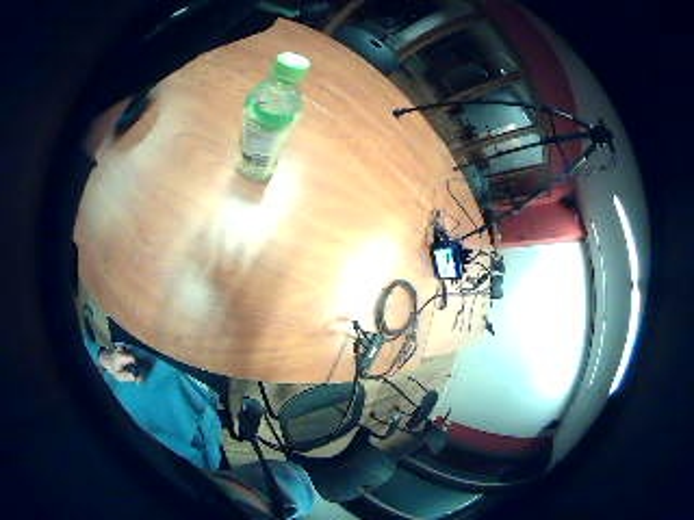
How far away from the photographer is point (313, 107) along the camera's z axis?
1.035ft

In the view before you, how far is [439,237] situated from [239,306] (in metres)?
0.58

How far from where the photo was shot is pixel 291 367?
256 mm

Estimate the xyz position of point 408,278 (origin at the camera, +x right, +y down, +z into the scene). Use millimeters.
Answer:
(159, 79, 444)

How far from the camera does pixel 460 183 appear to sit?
2.469 ft

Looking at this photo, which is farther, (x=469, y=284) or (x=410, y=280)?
(x=469, y=284)

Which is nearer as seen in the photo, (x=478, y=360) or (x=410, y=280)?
(x=410, y=280)

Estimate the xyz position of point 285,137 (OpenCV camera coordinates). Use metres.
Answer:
(-0.078, -0.132, 0.158)

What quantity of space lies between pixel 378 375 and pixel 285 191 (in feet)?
1.62

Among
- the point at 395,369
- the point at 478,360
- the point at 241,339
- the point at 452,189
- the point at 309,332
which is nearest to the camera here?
the point at 241,339

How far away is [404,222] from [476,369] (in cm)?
351.6

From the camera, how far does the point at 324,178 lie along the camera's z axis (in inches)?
12.73

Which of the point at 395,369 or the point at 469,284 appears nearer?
the point at 395,369

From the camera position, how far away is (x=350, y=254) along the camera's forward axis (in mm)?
345

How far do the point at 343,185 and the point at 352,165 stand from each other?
0.06m

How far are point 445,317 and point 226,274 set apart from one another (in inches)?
27.43

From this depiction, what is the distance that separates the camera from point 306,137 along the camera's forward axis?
305 mm

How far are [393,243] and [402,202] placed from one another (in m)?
0.13

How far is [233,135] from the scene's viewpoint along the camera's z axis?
0.729ft

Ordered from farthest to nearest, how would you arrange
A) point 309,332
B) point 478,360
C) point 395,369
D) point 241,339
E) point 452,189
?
point 478,360
point 452,189
point 395,369
point 309,332
point 241,339

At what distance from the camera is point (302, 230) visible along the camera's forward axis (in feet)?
0.96

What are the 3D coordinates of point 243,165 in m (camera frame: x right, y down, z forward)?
(-0.167, -0.131, 0.205)

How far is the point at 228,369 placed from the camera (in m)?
0.19
